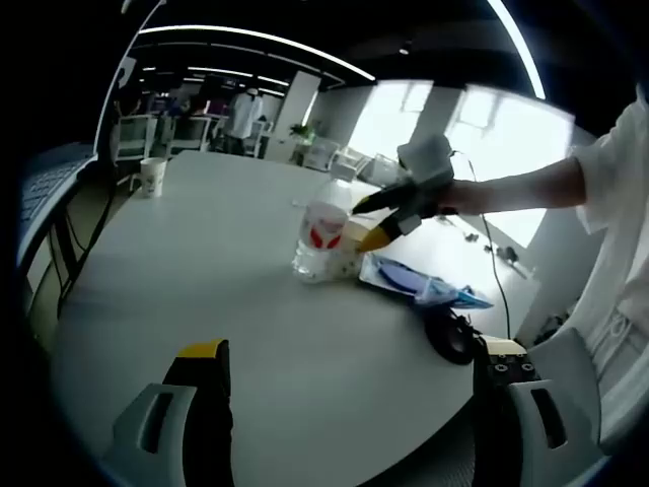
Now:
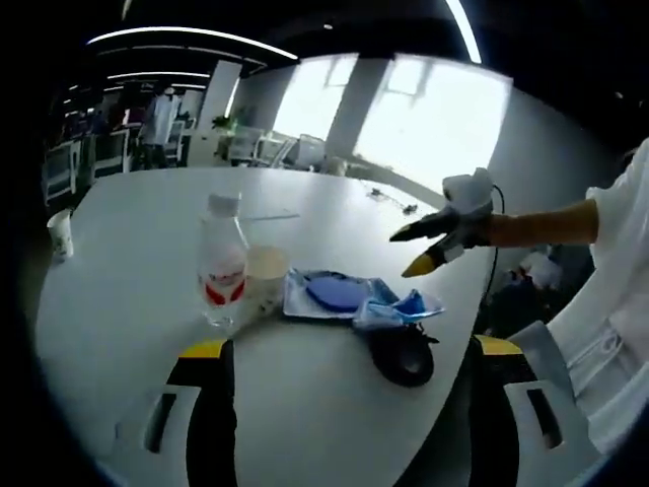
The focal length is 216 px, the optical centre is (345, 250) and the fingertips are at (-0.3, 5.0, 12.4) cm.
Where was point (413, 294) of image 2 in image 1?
[467, 288]
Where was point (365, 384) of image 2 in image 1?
[416, 351]
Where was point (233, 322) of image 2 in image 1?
[316, 276]
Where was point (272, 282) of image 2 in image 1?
[359, 246]
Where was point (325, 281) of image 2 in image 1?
[394, 268]
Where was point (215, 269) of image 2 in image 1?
[324, 215]
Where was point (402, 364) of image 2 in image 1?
[450, 342]
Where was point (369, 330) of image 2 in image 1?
[428, 306]
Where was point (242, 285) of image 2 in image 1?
[338, 238]
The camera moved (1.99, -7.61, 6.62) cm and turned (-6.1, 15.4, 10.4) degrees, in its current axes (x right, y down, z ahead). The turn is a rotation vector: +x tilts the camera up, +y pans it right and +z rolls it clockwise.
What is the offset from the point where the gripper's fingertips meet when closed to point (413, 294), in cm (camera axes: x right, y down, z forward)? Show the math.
In image 1: (467, 288)
Lens distortion: noticeable, but triangulation still works here
Corrected for the turn = (467, 288) rotated by (6.1, -15.4, -10.4) degrees = (401, 247)
Parallax in y = 247 - 294 = -47 px
Pixels from centre = 247 - 250 = -3 px
Depth = (focal length × move down - pixels from centre × move ahead) / parallax = (216 × (-7.61) - (-3) × 6.62) / (-47) = (-1643.76 - (-19.86)) / (-47) = -1623.9 / (-47) = 34.6 cm
Right of the camera ≈ 11.4 cm
Down from the camera ≈ 7.4 cm
Offset = (right, down, depth) - fingertips = (11.4, 7.4, 34.6) - (-0.3, 5.0, 12.4) = (11.7, 2.4, 22.2) cm
Would closing now pinch that exact spot? no
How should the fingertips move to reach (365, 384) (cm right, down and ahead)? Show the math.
In image 1: (416, 351)
Lens distortion: too large to triangulate
Estimated depth ≈ 24.2 cm
Right of the camera ≈ 2.6 cm
Down from the camera ≈ 17.4 cm
Offset = (right, down, depth) - fingertips = (2.6, 17.4, 24.2) - (-0.3, 5.0, 12.4) = (2.9, 12.4, 11.8) cm
Would closing now pinch that exact spot? no
